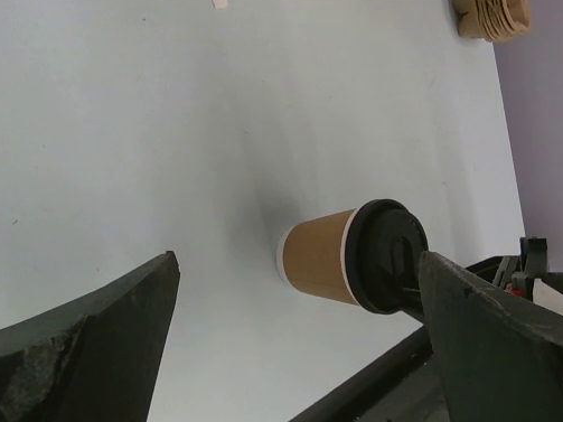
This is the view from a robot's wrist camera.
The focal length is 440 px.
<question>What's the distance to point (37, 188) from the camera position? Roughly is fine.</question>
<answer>Approximately 273 millimetres.</answer>
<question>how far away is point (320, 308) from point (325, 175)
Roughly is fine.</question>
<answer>Approximately 132 millimetres.</answer>
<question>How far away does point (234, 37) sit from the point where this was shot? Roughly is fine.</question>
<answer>Approximately 383 millimetres.</answer>
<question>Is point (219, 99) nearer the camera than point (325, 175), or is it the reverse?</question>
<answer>Point (219, 99).</answer>
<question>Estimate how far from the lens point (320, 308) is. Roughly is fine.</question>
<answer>Approximately 424 millimetres.</answer>
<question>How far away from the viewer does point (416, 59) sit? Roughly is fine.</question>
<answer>Approximately 580 millimetres.</answer>
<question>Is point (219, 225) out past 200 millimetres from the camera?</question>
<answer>Yes.</answer>
